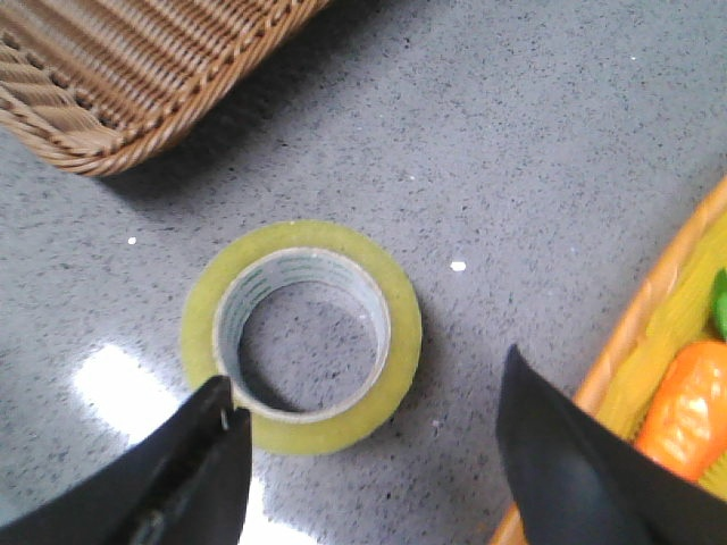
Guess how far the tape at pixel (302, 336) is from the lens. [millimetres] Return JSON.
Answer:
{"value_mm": 306}
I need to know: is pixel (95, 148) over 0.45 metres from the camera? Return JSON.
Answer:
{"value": false}
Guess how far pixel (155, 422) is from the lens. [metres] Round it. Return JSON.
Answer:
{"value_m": 0.29}
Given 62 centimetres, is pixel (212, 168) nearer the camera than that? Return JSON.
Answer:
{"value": true}
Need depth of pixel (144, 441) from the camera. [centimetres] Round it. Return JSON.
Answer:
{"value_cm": 9}
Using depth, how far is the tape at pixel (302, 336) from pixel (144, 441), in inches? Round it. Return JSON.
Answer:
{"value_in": 9}
